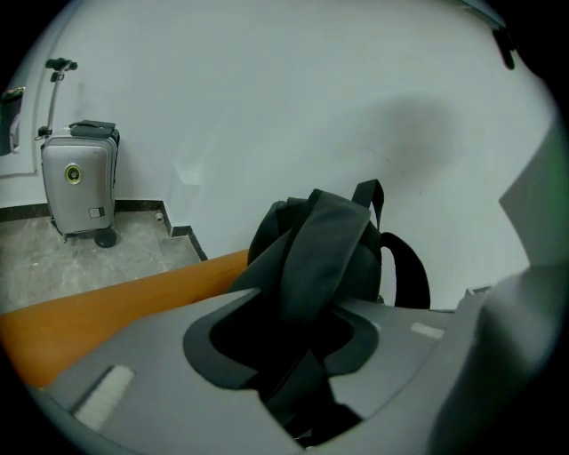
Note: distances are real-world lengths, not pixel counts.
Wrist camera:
(1) What distance is there between the spot at pixel (165, 257) and the spot at pixel (234, 178)? Roughly is fine. Don't use digits.
Solution: Sixty-five centimetres
(2) Work out how far the spot at pixel (395, 287) is from the spot at pixel (244, 112). Roughly is fine. Don't use digits.
Solution: Ninety centimetres
(3) Is the spot at pixel (244, 112) or is the spot at pixel (395, 287) the farther one from the camera?
Solution: The spot at pixel (244, 112)
(4) I need to know if the spot at pixel (357, 165) is closer than 80 centimetres to the camera. (yes/no)
Solution: Yes
